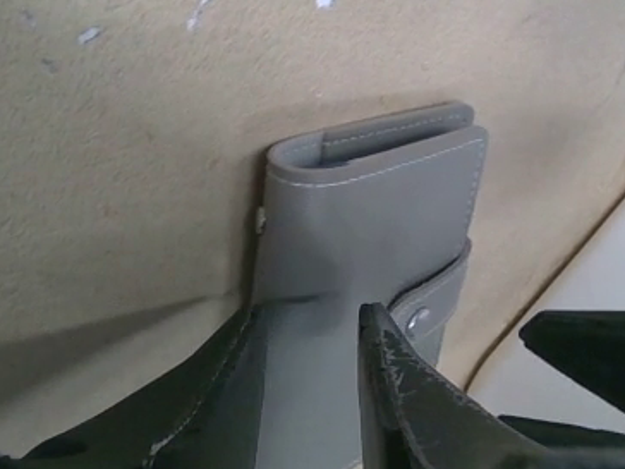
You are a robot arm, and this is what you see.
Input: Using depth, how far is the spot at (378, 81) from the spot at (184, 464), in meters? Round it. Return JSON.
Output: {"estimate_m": 0.11}
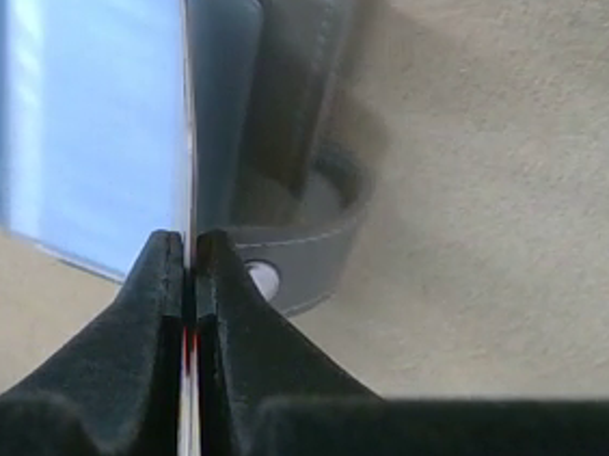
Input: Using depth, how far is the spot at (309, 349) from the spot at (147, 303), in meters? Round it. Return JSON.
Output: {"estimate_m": 0.02}
